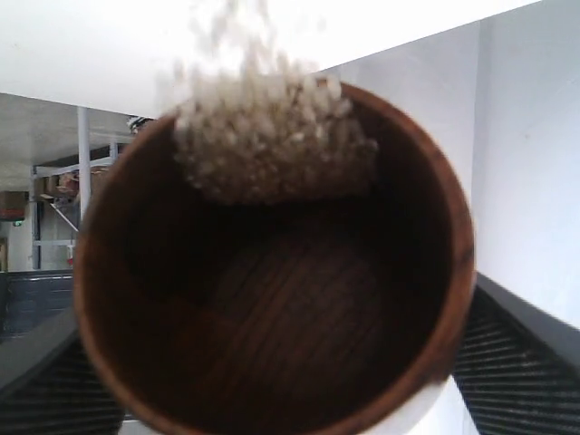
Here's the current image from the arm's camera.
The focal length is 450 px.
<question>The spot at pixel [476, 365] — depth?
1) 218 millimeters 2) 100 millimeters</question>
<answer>2</answer>
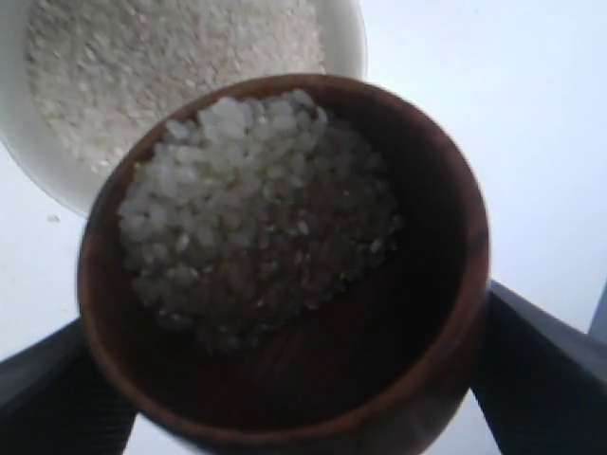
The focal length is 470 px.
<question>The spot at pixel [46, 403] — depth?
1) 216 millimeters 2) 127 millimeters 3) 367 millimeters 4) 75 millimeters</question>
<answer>4</answer>
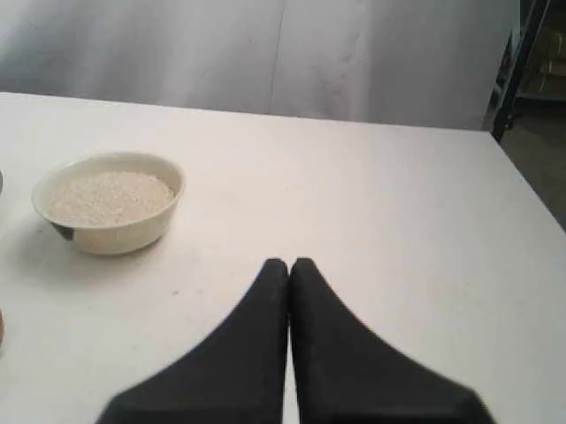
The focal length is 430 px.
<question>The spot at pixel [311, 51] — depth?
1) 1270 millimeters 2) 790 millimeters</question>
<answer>2</answer>
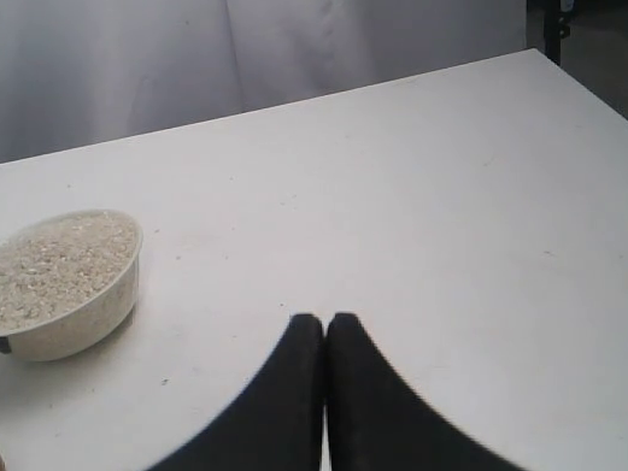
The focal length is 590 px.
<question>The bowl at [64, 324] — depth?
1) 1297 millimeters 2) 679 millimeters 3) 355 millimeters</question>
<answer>3</answer>
